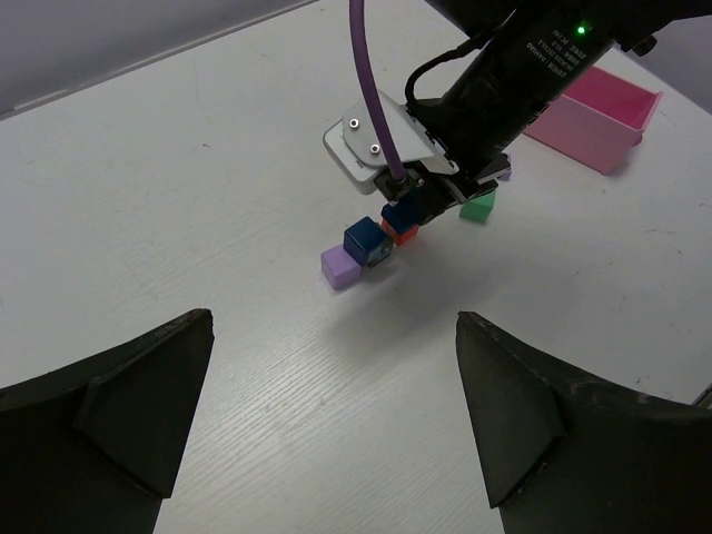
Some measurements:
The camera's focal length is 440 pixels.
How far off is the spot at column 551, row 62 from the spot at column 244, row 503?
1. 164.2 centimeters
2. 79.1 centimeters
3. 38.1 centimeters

3. 38.1 centimeters

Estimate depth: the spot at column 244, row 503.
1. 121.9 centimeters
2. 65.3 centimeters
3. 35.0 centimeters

3. 35.0 centimeters

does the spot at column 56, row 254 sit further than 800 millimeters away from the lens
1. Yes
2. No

2. No

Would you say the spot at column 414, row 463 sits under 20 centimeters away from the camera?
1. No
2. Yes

1. No

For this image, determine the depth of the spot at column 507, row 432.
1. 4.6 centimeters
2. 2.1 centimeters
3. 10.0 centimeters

3. 10.0 centimeters

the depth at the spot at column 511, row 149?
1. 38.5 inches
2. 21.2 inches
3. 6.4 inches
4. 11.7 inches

2. 21.2 inches

